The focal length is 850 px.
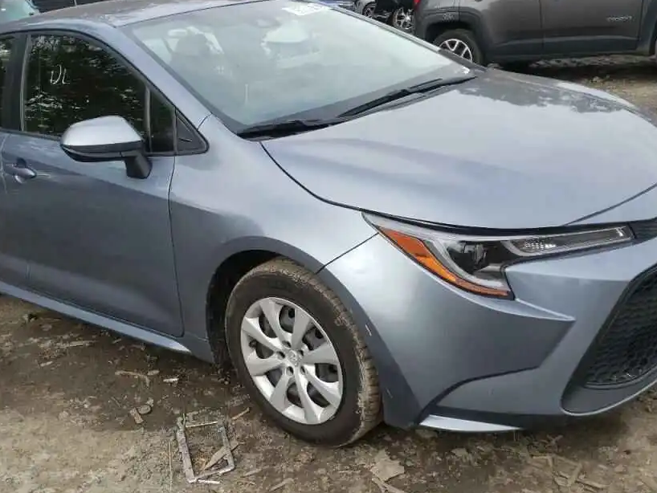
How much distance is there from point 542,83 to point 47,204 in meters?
2.30

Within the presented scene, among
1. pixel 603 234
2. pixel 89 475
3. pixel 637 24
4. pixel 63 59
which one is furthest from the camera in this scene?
pixel 637 24

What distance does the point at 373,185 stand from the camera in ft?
9.29

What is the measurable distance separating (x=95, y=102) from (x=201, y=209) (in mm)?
865

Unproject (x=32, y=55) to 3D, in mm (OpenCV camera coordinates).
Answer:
(-1407, -906, 3993)

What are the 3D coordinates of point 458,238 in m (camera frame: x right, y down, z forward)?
(0.40, -0.02, 2.66)

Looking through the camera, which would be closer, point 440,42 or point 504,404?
point 504,404

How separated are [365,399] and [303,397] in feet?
0.96

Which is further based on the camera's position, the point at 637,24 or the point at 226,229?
the point at 637,24

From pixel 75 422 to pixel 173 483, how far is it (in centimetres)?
73

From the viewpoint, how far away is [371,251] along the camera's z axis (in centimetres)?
274

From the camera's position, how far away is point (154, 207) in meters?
3.32

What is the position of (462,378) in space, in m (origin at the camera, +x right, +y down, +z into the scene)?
(0.43, 0.42, 2.72)

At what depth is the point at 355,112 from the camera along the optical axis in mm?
3425

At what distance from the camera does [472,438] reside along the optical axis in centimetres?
314

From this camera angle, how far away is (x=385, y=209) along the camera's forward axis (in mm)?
2755

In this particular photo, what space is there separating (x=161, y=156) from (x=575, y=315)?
5.54 ft

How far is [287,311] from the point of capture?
3033 mm

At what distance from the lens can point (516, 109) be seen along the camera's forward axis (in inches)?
134

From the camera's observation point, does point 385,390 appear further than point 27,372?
No

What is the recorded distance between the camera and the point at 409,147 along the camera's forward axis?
303 cm

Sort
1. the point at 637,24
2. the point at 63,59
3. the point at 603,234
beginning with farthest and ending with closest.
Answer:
the point at 637,24
the point at 63,59
the point at 603,234

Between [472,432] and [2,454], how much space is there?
6.34ft
